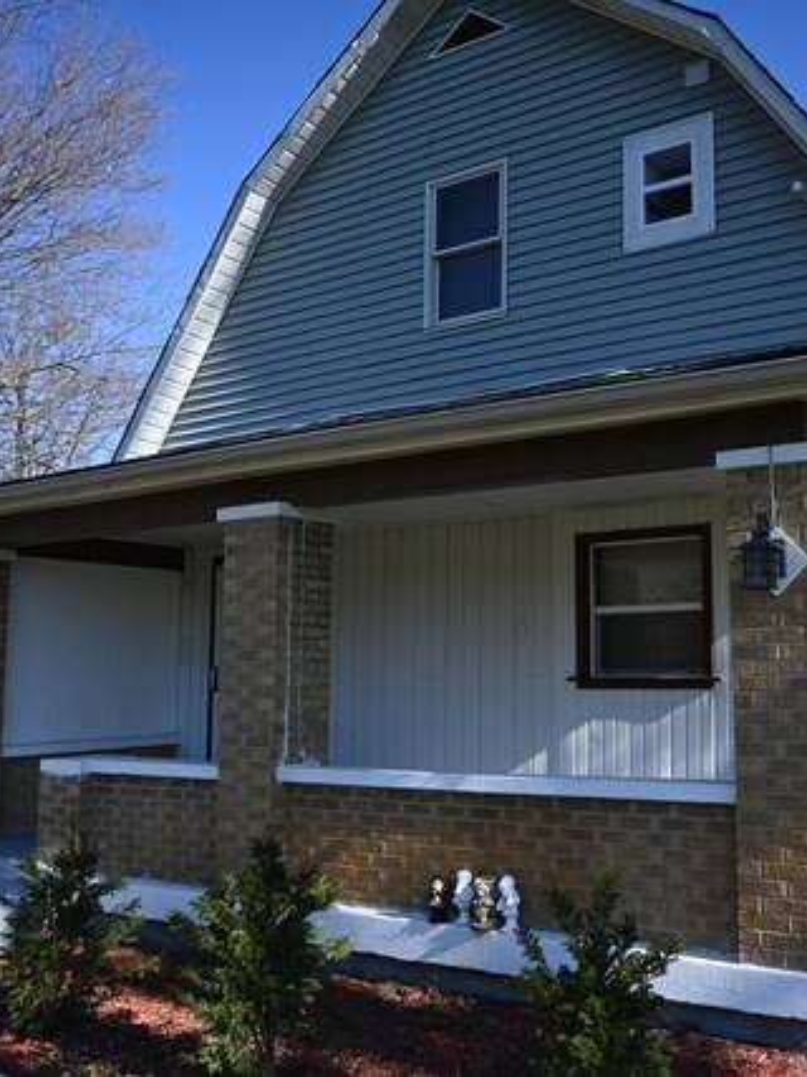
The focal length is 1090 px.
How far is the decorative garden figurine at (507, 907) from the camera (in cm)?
576.2
